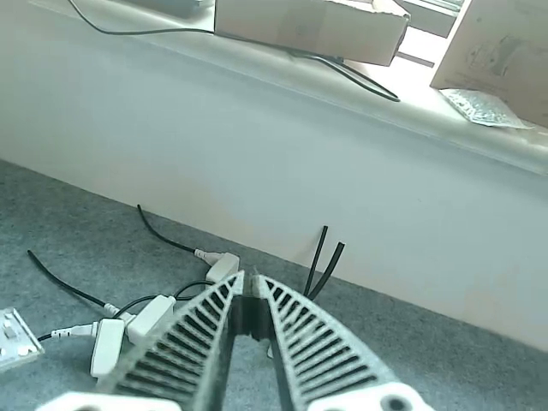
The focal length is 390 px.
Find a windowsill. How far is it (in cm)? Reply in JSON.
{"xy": [423, 113], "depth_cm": 36.7}
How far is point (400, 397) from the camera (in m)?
0.075
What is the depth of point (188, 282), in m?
0.472
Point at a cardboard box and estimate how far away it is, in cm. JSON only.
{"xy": [364, 30], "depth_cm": 37.8}
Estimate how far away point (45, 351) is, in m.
0.362
